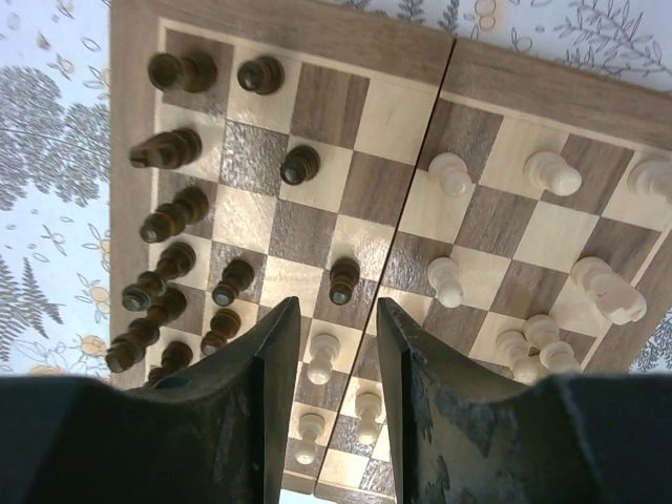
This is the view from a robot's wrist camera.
To reach the dark brown wooden chessman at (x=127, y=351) from the image centre, should the gripper move away from or towards the image's right edge?
Away from
If this photo were turned upside down, which would then appear lower in it: the dark brown wooden chessman or the dark pawn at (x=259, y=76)?
The dark pawn
Suppose the robot picks up the dark pawn, then the dark brown wooden chessman. Which way does its hand move between the picks, left or right?
Left
